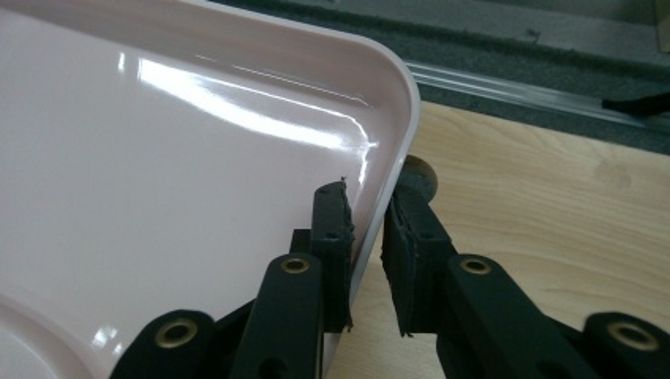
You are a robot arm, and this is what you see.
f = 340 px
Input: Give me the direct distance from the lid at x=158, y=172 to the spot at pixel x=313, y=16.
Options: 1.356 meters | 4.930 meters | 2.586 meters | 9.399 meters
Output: 1.356 meters
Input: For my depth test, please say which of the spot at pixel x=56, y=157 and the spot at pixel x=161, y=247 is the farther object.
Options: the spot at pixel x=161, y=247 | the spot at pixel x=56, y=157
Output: the spot at pixel x=56, y=157
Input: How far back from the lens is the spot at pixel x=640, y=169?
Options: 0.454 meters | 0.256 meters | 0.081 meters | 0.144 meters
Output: 0.256 meters
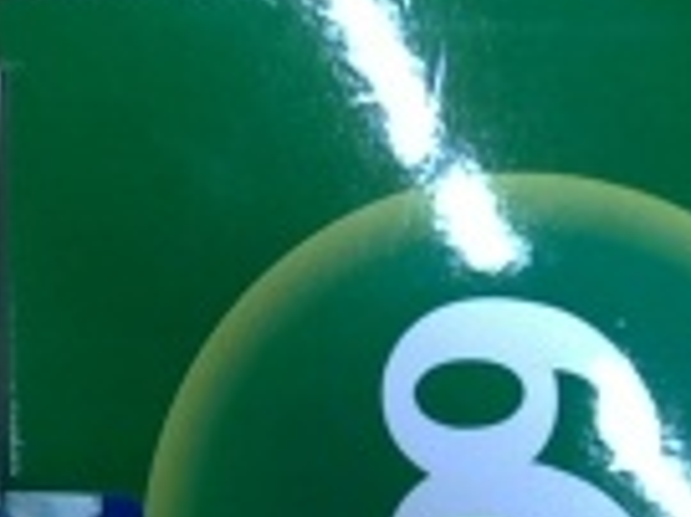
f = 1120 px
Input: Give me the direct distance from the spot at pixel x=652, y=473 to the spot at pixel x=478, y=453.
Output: 0.012 meters.
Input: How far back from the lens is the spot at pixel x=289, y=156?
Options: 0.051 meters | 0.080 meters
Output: 0.080 meters
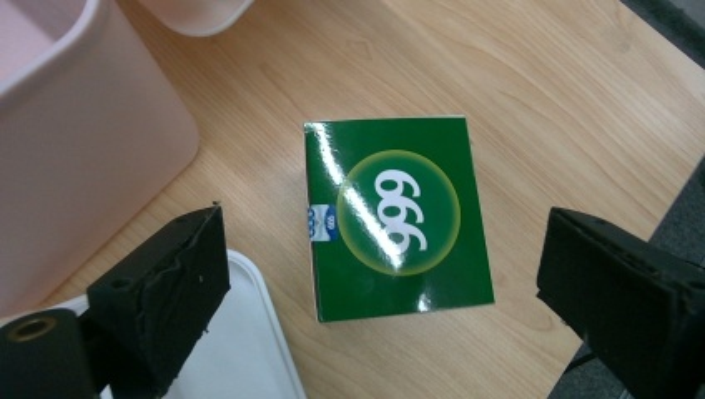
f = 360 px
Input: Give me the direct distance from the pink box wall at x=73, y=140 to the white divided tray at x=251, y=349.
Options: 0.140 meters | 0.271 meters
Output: 0.140 meters
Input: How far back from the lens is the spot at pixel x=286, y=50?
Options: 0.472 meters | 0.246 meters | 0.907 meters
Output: 0.246 meters
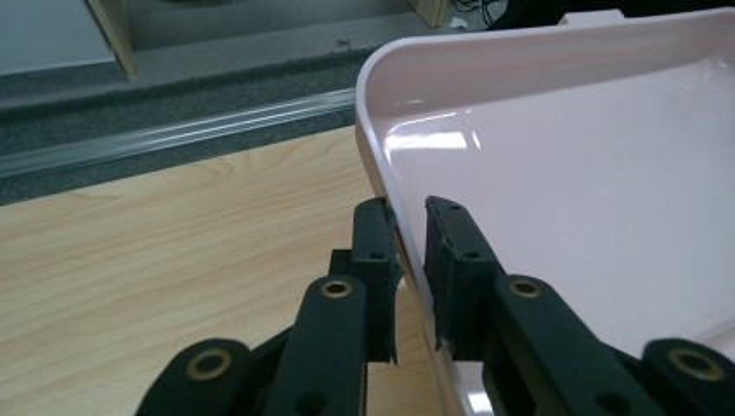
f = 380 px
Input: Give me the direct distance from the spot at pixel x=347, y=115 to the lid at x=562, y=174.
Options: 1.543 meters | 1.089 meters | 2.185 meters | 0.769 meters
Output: 1.089 meters
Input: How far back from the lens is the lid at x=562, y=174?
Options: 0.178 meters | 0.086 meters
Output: 0.178 meters
